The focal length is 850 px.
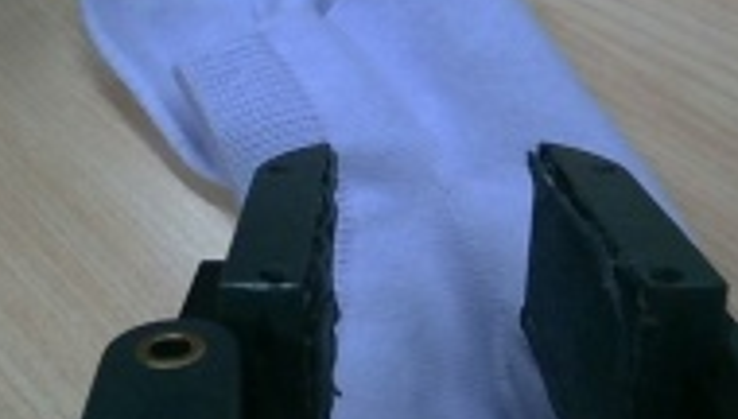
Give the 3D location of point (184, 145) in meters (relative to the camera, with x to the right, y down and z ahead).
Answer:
(-0.034, -0.012, 0.153)

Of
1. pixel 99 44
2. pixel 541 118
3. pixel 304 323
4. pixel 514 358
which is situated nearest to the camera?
pixel 304 323

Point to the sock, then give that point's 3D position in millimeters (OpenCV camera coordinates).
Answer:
(417, 83), at (9, -23, 154)

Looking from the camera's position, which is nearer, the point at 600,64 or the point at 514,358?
the point at 514,358

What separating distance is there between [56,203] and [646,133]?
0.363ft

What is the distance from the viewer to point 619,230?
82mm

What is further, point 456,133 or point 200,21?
point 200,21

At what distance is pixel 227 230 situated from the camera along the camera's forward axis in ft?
0.497

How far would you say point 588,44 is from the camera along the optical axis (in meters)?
0.168

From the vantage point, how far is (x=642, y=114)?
0.160m

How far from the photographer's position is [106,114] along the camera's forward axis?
6.48 inches

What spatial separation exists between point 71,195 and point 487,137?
0.253 feet

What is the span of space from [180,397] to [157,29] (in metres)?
0.118

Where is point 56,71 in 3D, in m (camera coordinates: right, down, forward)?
(-0.064, -0.028, 0.170)

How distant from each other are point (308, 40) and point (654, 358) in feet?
0.319

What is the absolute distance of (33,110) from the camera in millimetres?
166

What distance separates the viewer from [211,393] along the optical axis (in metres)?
0.064

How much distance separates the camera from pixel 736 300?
0.142 meters
